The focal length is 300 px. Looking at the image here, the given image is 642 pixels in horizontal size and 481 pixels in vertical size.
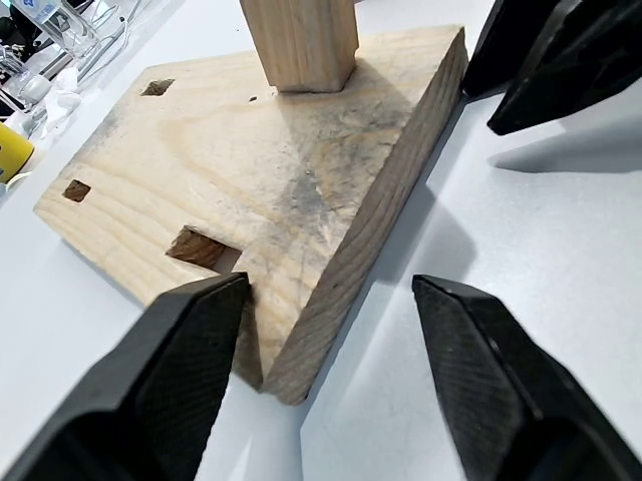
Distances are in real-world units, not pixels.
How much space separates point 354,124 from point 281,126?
0.034 m

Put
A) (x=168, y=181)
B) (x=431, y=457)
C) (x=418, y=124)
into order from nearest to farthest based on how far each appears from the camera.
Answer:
(x=431, y=457)
(x=418, y=124)
(x=168, y=181)

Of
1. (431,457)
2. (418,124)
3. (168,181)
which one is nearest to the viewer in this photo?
(431,457)

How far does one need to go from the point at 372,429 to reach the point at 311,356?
0.097ft

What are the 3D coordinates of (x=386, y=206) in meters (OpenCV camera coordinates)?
(0.022, -0.020, 0.110)

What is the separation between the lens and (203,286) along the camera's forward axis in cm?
7.8

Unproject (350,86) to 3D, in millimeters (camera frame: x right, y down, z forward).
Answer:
(10, -72, 125)

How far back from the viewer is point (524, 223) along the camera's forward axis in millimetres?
106

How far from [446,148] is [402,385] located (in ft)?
0.336

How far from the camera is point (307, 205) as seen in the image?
0.105m

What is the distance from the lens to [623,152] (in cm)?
10.2

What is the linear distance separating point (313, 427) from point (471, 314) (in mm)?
69

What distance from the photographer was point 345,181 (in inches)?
4.10

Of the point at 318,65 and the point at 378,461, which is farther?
the point at 318,65

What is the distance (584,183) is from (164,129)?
0.200 meters

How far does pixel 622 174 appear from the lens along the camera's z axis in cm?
9.9

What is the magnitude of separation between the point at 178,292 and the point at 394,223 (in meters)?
0.088

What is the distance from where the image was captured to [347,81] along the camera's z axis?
12.7 cm

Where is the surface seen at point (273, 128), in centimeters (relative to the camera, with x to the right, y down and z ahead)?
(-2.3, -5.8, 13.2)

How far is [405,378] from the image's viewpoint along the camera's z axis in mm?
99

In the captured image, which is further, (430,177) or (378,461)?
(430,177)

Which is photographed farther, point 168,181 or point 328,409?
point 168,181

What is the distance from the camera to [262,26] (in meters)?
0.117
